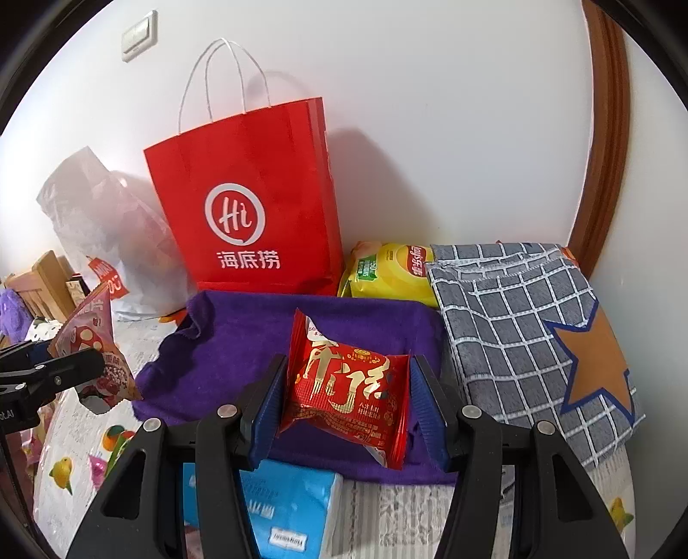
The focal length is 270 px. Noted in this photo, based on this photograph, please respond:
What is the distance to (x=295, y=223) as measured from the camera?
285 mm

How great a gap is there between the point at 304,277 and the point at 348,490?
0.824 feet

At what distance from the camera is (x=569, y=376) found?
22.5 cm

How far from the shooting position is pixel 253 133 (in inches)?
8.48

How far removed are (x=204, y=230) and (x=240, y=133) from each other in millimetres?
142

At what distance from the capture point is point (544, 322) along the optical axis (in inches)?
11.06

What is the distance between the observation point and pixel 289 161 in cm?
23.5

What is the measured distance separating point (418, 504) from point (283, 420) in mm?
183

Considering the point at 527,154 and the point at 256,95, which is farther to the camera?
the point at 527,154

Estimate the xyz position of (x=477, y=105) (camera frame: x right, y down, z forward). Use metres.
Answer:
(0.183, -0.268, 0.278)

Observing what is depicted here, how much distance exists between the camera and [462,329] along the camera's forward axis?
0.26 metres

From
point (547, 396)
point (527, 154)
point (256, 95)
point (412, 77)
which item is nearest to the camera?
point (547, 396)

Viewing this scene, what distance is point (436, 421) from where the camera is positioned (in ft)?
0.25

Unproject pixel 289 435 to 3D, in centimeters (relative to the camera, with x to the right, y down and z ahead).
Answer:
(-6.1, 14.5, 23.5)

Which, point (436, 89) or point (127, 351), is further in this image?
point (127, 351)

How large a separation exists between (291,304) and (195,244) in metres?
0.16

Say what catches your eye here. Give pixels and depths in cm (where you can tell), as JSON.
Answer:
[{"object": "purple cloth", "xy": [258, 335], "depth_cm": 34.0}, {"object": "small red snack packet", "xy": [344, 387], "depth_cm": 10.2}, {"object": "yellow chip bag", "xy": [386, 270], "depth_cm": 35.9}, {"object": "star", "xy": [597, 363]}, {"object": "blue tissue pack", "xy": [284, 503], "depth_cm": 14.2}]

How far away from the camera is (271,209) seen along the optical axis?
0.905ft
